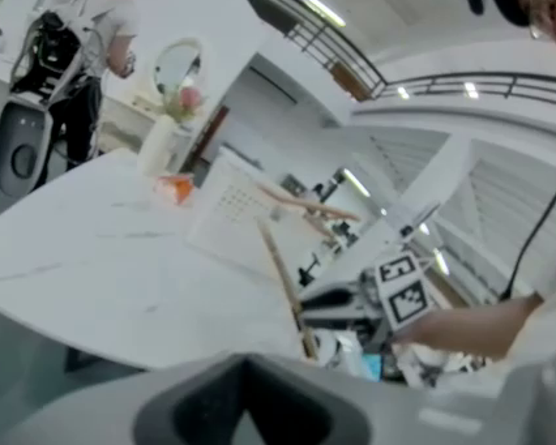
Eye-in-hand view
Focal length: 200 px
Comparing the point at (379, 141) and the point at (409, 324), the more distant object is the point at (379, 141).
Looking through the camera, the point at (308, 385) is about 2.4 in away.
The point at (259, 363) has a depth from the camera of 3.3 in.
